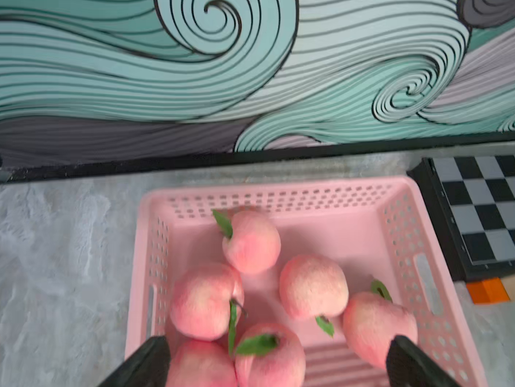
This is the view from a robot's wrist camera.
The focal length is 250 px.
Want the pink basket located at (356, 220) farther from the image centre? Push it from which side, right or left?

left

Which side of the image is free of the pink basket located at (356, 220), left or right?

left

